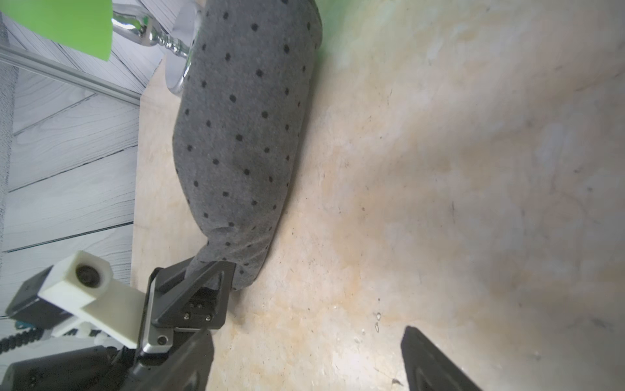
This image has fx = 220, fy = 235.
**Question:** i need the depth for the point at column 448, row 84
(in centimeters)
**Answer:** about 12.8 centimeters

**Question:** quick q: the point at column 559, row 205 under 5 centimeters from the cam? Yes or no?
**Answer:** no

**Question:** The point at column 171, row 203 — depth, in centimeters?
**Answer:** about 41.5 centimeters

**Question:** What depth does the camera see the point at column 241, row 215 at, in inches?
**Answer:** about 6.9 inches

